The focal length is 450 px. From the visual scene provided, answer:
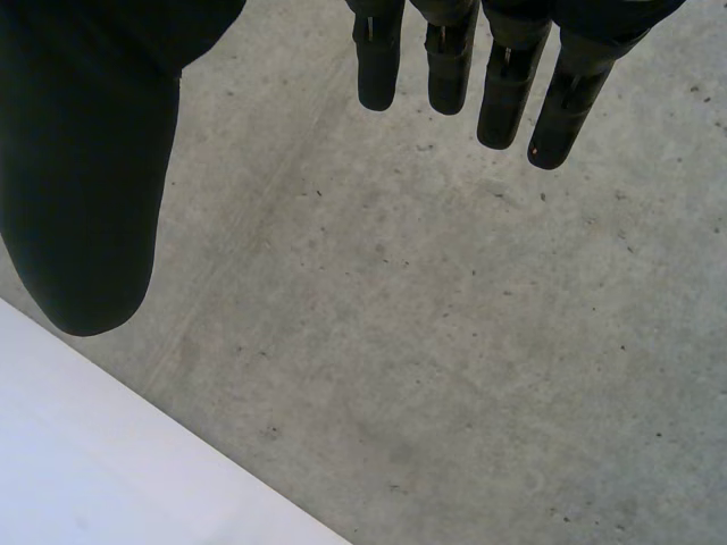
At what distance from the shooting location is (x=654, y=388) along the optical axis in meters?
0.637

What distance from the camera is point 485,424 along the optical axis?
0.660m

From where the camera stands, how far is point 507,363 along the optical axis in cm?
65.9

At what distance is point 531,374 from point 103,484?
1.903 ft

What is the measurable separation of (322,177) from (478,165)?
0.239 meters

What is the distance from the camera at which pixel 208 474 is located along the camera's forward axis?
0.639 meters

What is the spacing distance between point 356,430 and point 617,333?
16.14 inches

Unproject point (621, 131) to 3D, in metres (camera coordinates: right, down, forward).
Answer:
(0.386, -0.202, 0.652)

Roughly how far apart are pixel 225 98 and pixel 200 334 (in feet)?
1.246

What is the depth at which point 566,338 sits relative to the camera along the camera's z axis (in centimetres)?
65.1

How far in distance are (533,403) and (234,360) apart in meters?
0.457

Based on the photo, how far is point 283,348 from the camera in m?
0.695

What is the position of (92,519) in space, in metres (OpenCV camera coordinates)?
(-0.289, 0.272, 0.480)

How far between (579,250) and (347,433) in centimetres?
44.1

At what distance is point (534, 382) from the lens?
65.5 cm

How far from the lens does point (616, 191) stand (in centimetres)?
65.0

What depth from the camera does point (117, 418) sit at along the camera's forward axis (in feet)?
2.092

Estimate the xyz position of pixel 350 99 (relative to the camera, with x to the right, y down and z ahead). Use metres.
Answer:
(-0.014, -0.263, 0.694)
